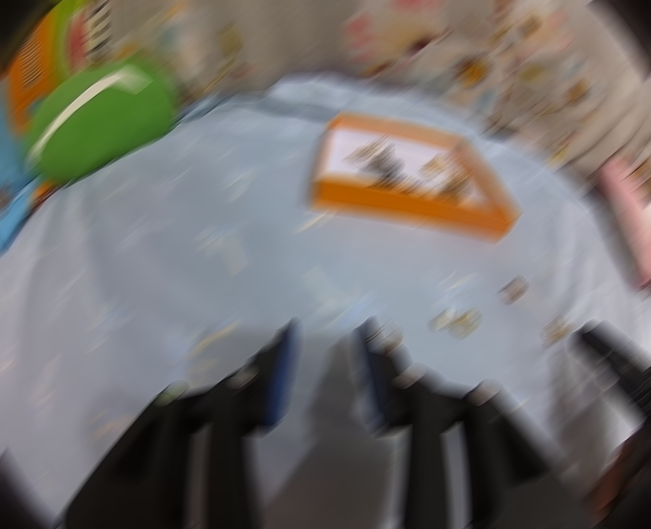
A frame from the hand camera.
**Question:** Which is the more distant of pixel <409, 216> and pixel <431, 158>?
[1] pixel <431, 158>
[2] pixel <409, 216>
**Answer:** 1

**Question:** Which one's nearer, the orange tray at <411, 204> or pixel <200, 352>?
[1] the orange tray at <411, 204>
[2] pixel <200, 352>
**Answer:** 2

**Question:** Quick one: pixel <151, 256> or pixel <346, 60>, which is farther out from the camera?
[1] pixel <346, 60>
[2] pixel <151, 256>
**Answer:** 1

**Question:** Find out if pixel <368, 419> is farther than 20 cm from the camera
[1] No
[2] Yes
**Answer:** 1

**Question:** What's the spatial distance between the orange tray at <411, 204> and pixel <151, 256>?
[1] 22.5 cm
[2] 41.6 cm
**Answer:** 1

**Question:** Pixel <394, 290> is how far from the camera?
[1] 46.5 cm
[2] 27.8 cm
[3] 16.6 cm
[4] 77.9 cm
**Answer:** 3

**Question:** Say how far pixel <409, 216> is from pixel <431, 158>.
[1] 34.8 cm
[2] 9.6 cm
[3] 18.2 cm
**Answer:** 3

